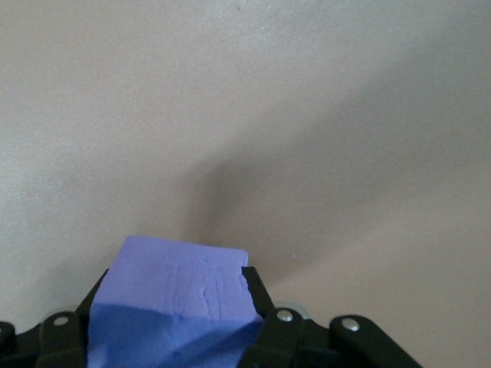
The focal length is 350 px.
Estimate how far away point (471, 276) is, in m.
0.23
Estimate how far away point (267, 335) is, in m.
0.10
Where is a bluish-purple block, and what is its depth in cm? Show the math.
Position in the image: (172, 307)
Edges: (93, 302), (251, 302)
Size in pixels = 251 - 93 = 158 px
True size ≈ 5.6 cm
Depth = focal length * true size / size in pixels = 350 * 5.6 / 158 = 12.4 cm
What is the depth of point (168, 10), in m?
0.20
